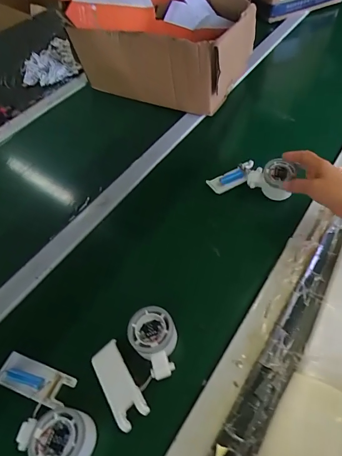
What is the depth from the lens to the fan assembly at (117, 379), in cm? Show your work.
Edges: (158, 306), (124, 432)
True size across the view ≈ 16.8 cm
Apparent size = √((158 - 124)² + (432 - 306)²) = 131 px
Focal length ≈ 320 px
Distance from the camera = focal length · true size / apparent size = 320 · 16.8 / 131 = 41.0 cm
